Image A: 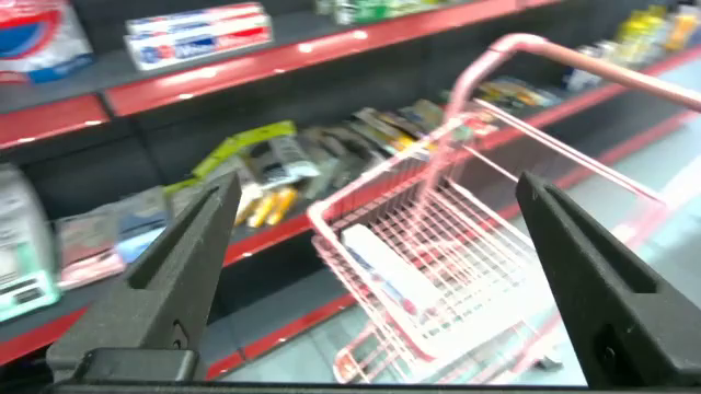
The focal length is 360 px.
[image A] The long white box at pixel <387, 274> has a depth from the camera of 61.4 cm.
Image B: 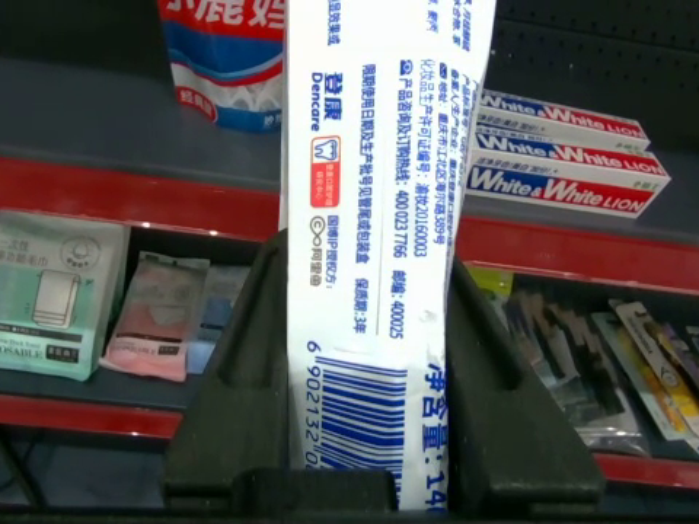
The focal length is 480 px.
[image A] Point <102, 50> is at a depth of 65.4 cm.
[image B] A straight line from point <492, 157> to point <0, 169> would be 36.3 cm long.
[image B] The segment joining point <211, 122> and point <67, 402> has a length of 46.9 cm.
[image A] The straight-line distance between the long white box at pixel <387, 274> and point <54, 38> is 63.1 cm.
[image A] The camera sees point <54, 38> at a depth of 54.5 cm.
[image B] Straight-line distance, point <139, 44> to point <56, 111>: 15.1 cm.
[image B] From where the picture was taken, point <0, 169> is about 32.7 cm away.
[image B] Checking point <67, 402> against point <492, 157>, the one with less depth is point <492, 157>.
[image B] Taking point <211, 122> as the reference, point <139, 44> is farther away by 7.9 cm.
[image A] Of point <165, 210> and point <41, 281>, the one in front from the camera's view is point <41, 281>.
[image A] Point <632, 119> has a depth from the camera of 194.0 cm.
